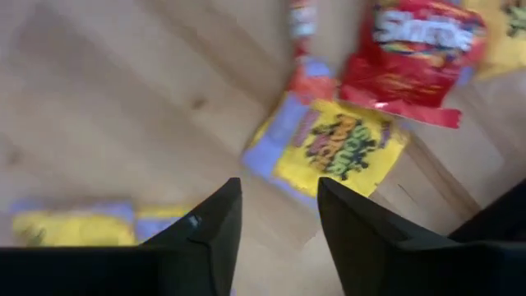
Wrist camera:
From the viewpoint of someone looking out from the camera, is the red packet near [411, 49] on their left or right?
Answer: Right.
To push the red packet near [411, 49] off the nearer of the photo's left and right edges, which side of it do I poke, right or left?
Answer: Left.
